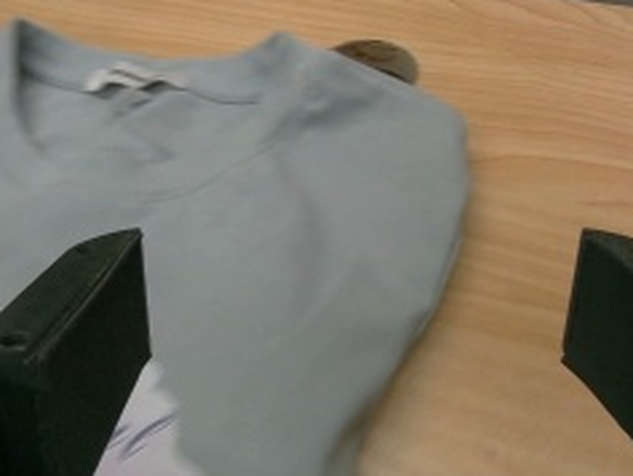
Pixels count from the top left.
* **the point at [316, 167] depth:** 239 millimetres
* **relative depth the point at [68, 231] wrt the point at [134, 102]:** -43 millimetres
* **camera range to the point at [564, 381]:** 180 millimetres
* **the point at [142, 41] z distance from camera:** 300 millimetres
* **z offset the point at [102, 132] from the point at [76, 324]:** 192 millimetres
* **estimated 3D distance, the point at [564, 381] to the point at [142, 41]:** 253 millimetres
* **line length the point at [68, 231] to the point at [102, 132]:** 56 millimetres
